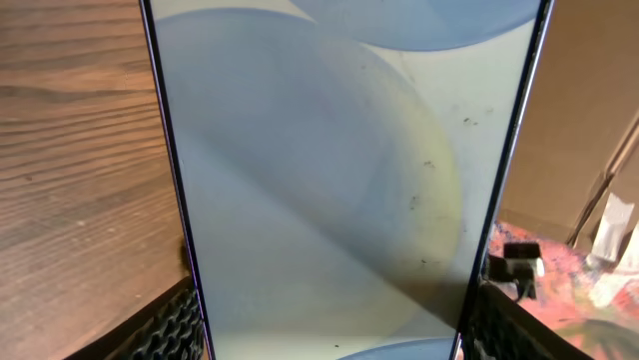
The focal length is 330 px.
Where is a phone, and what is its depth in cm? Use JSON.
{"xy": [342, 103], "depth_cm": 6.7}
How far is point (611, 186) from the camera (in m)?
0.773
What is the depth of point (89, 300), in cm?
20.1
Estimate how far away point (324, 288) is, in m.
0.088
